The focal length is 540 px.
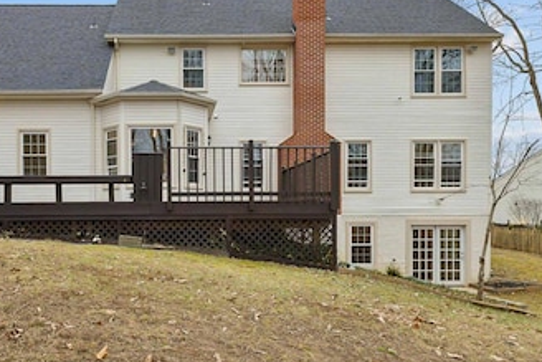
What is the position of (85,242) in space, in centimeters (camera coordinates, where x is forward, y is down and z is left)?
(956, 112, 343)

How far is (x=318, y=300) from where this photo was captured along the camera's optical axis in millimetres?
6396

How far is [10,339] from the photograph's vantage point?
12.0 feet

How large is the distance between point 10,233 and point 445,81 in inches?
516

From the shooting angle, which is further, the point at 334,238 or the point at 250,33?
the point at 250,33

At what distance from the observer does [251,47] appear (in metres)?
16.2

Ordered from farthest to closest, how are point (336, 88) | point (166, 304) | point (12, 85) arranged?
1. point (336, 88)
2. point (12, 85)
3. point (166, 304)

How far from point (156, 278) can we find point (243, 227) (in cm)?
426

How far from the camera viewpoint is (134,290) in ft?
17.7

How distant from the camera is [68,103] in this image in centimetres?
1421

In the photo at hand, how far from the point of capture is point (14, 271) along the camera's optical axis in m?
5.32

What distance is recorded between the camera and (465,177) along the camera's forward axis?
17099 mm

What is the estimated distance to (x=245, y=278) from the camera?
709 cm

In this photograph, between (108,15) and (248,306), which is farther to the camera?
(108,15)

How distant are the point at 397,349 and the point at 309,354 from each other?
1.00m

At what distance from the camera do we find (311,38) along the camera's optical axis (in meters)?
16.0

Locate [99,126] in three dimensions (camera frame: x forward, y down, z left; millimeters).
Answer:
(14255, -1477, 4628)

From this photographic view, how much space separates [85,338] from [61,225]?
6.32 meters

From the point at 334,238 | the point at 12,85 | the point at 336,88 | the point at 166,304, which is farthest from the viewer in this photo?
the point at 336,88

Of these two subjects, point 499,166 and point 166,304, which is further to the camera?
point 499,166

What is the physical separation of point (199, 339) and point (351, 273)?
7.39m

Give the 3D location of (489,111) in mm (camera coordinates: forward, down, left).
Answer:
(17436, -1982, -6323)

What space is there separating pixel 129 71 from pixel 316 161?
7.43m
